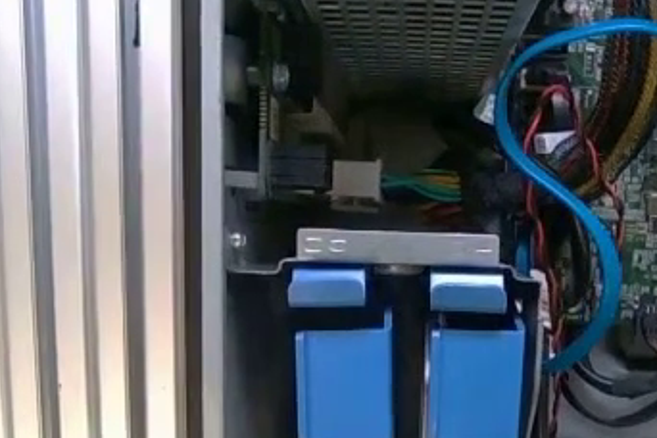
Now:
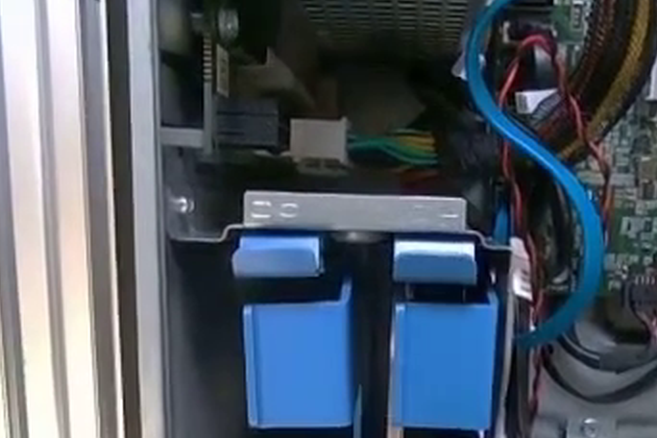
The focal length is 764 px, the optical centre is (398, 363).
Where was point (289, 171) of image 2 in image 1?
[324, 208]
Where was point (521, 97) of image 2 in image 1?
[540, 138]
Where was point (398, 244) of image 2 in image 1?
[434, 277]
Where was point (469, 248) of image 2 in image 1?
[499, 280]
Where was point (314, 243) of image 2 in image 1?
[360, 275]
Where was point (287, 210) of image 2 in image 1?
[336, 245]
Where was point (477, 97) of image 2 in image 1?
[503, 140]
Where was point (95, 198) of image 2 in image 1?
[131, 232]
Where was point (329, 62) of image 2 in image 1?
[357, 105]
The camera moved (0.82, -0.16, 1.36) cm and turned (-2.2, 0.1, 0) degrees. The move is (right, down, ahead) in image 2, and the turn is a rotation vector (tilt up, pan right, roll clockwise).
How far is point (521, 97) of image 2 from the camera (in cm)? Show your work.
Same point in image 1: (540, 138)
Lens distortion: small
Corrected for the turn = (540, 138) rotated by (2.2, -0.1, 0) degrees = (540, 106)
Parallax in x = 540 - 521 = 19 px
Pixels from centre = 540 - 398 = 142 px
Depth = (focal length × move right - pixels from centre × move ahead) / parallax = (764 × 0.82 - 142 × 1.36) / 19 = (626.48 - 193.12) / 19 = 433.36 / 19 = 22.8 cm
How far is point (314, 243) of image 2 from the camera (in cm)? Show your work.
Same point in image 1: (360, 275)
Lens distortion: small
Corrected for the turn = (360, 275) rotated by (2.2, -0.1, 0) degrees = (358, 245)
Parallax in x = 358 - 314 = 44 px
Pixels from centre = 358 - 398 = -40 px
Depth = (focal length × move right - pixels from centre × move ahead) / parallax = (764 × 0.82 - (-40) × 1.36) / 44 = (626.48 - (-54.4)) / 44 = 680.88 / 44 = 15.5 cm
